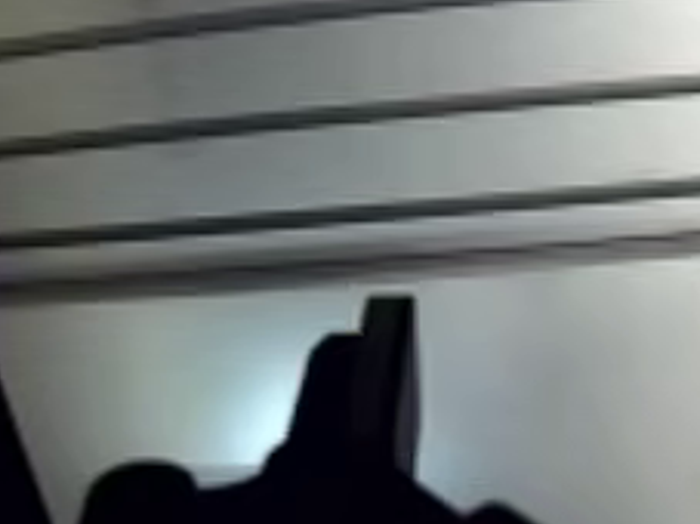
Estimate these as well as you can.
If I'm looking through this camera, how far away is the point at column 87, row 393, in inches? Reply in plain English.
The depth of the point at column 87, row 393 is 24.4 in.

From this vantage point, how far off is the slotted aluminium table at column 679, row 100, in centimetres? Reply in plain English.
The distance between the lens and the slotted aluminium table at column 679, row 100 is 51.4 cm.

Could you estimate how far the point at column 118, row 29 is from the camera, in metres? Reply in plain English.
The camera is separated from the point at column 118, row 29 by 0.542 m.

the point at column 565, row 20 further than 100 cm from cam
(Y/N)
N.

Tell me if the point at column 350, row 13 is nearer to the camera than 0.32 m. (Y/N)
N.

